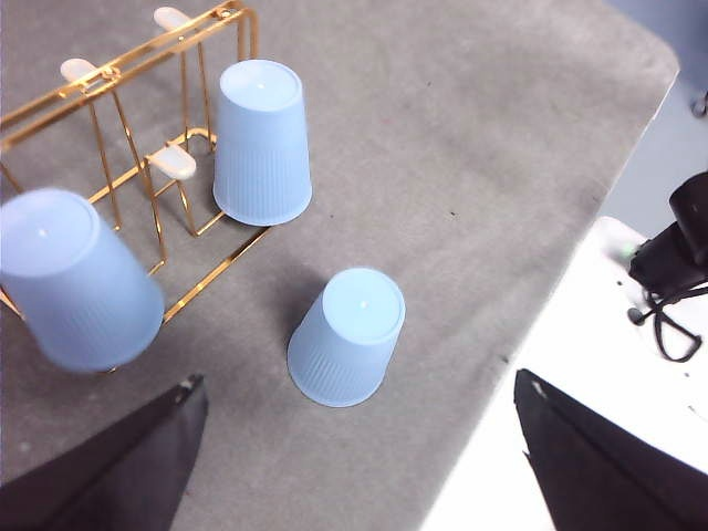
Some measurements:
Would moving the gripper 20 centimeters in its pointing direction leave it still before the blue cup at pixel (90, 303)? Format: JSON
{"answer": false}
For alignment with the blue cup at pixel (90, 303), is a left correction of the hand required? Format: JSON
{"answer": true}
